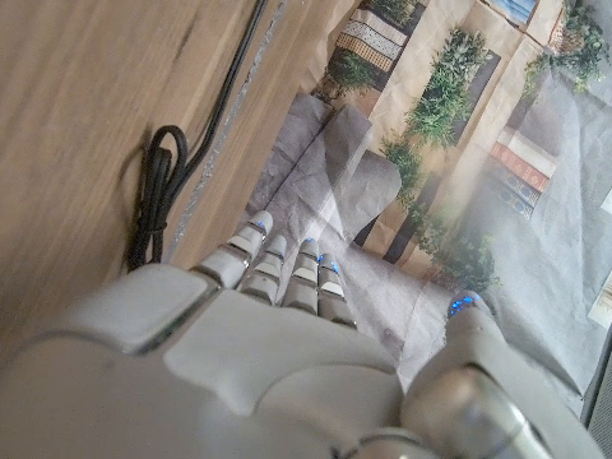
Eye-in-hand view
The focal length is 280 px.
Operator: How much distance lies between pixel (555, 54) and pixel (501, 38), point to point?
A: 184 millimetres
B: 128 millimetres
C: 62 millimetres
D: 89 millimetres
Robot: B
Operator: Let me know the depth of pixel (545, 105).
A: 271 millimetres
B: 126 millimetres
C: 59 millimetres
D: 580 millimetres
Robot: D
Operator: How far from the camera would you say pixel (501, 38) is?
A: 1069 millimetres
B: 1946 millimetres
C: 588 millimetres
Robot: C
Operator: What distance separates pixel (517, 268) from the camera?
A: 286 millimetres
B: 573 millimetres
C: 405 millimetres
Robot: B
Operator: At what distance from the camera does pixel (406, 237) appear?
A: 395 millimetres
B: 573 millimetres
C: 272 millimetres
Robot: B
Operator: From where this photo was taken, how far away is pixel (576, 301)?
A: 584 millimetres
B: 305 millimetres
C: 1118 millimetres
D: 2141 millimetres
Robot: A
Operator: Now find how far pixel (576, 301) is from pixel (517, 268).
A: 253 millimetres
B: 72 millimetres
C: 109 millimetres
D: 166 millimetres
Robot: D
